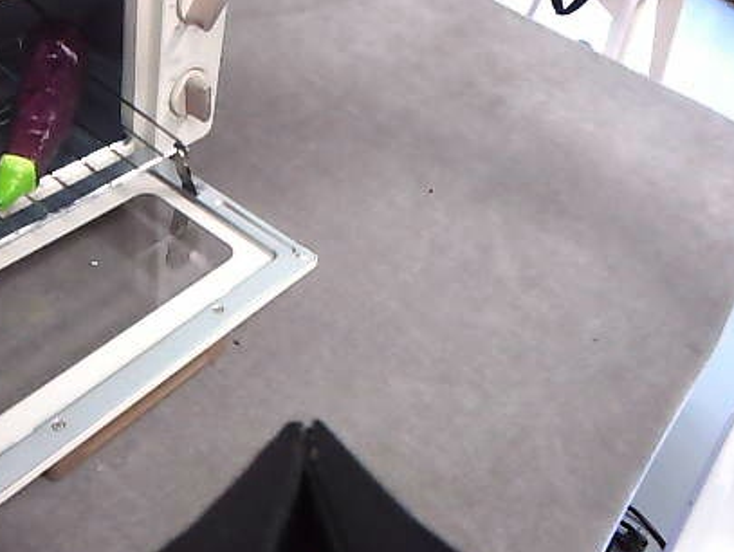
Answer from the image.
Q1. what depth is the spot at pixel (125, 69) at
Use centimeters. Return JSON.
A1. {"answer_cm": 55.3}

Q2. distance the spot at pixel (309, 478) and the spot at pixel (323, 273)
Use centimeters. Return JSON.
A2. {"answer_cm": 50.0}

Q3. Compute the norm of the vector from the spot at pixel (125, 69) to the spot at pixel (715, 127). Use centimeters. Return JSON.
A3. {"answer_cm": 62.9}

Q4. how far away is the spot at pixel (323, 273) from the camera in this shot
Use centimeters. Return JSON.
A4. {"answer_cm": 60.7}

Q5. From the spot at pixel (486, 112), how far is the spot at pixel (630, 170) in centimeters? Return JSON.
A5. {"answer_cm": 14.6}

